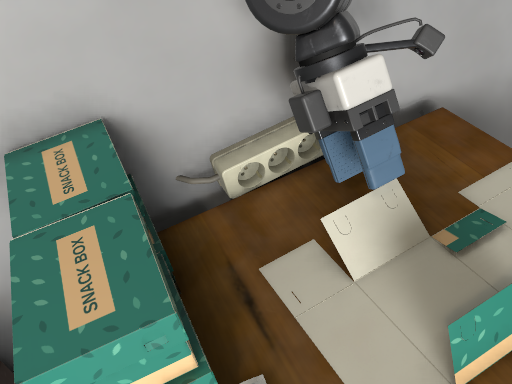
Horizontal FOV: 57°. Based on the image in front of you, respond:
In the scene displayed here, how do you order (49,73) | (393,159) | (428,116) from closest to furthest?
(393,159) < (49,73) < (428,116)

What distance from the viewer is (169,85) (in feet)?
1.793

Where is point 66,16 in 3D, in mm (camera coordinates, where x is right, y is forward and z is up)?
(-183, 460, 170)

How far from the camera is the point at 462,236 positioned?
0.511 m

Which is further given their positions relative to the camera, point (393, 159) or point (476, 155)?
point (476, 155)

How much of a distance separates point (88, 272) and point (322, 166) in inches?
14.54

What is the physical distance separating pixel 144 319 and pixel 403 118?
569 millimetres

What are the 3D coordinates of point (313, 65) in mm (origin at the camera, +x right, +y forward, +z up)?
(51, 425, 113)

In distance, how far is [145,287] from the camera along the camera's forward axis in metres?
0.337

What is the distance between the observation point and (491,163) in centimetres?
59.5

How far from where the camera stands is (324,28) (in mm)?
412

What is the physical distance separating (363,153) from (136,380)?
0.875 ft

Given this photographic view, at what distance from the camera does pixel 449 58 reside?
28.38 inches

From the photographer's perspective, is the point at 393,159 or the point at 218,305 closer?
the point at 393,159

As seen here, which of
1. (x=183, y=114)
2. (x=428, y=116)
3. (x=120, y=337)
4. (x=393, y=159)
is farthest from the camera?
(x=428, y=116)

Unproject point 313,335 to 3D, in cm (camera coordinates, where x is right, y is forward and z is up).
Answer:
(5.5, 45.6, -13.8)

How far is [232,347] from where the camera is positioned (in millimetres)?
461

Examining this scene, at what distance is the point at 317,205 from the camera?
588 mm

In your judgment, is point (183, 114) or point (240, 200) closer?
point (183, 114)

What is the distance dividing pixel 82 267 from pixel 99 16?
0.258m

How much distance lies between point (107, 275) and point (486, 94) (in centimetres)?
71.6

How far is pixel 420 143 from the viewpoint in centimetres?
64.5

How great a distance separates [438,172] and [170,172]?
34.1cm
